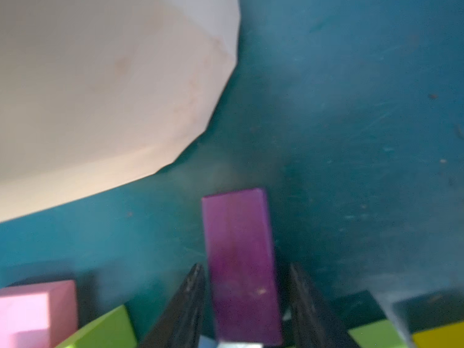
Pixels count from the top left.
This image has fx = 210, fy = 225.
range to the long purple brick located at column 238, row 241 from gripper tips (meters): 0.020
